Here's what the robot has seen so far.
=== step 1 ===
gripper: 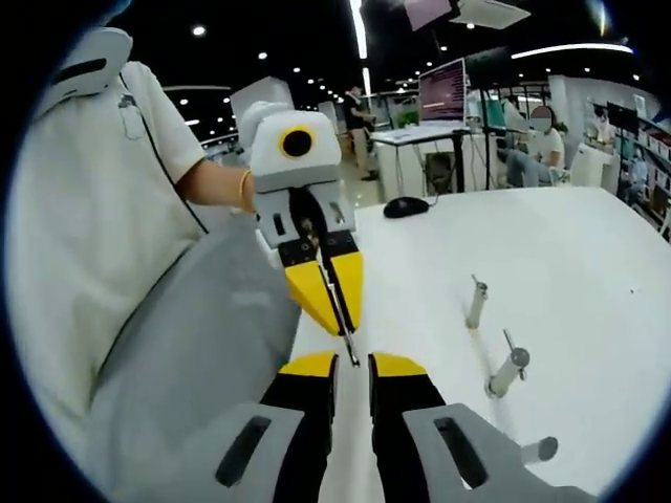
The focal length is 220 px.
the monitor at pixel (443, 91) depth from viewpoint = 22.0 inches.
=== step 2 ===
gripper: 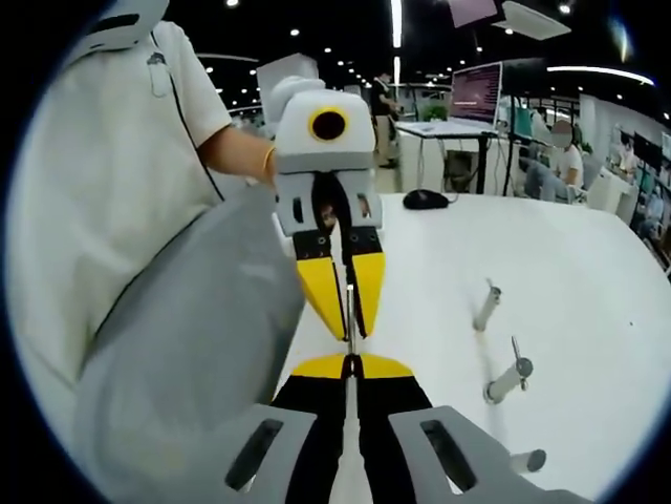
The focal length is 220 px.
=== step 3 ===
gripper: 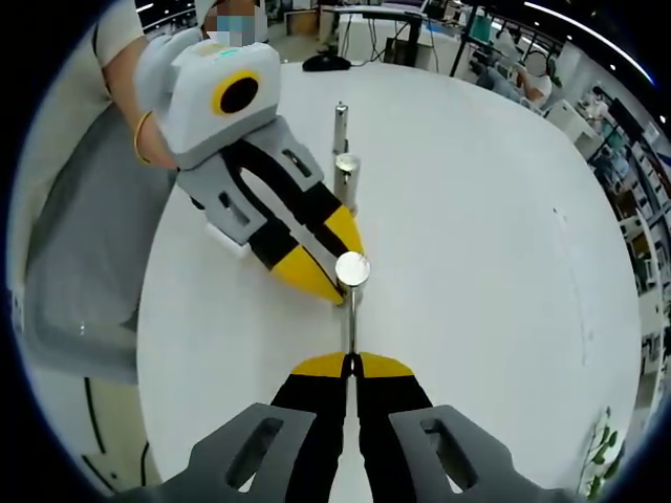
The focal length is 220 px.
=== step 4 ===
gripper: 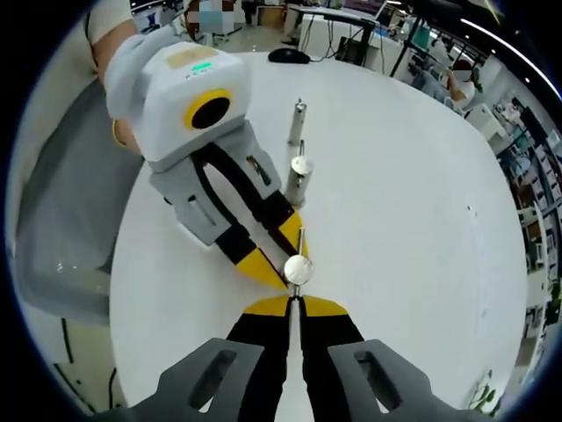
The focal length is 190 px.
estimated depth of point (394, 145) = 10.6 inches.
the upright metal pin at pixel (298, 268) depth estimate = 4.5 inches.
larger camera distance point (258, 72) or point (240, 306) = Point (258, 72).
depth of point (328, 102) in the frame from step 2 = 4.8 inches.
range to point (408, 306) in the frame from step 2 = 10.7 inches.
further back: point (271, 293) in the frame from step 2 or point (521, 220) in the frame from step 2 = Point (521, 220) in the frame from step 2.
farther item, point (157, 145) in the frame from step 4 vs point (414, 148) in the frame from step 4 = Point (414, 148) in the frame from step 4.
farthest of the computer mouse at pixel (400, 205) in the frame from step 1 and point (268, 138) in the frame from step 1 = The computer mouse at pixel (400, 205) in the frame from step 1.
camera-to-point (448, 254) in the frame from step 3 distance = 7.8 inches.
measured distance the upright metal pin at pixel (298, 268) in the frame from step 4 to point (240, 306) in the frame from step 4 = 3.4 inches.
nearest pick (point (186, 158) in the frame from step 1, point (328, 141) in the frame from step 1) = Point (328, 141) in the frame from step 1.
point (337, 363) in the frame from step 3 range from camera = 3.7 inches.
